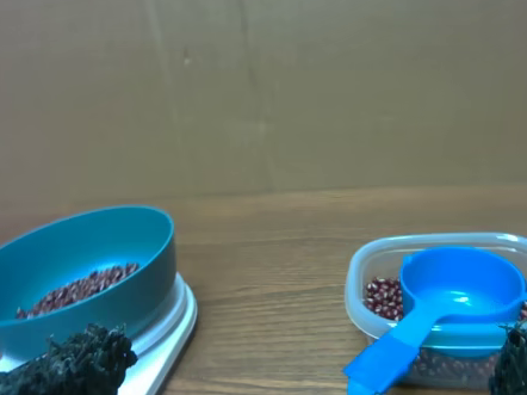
[request] Which do the jaws come closer to, the round teal bowl at (122,234) or the blue scoop at (464,287)?
[reply] That's the blue scoop.
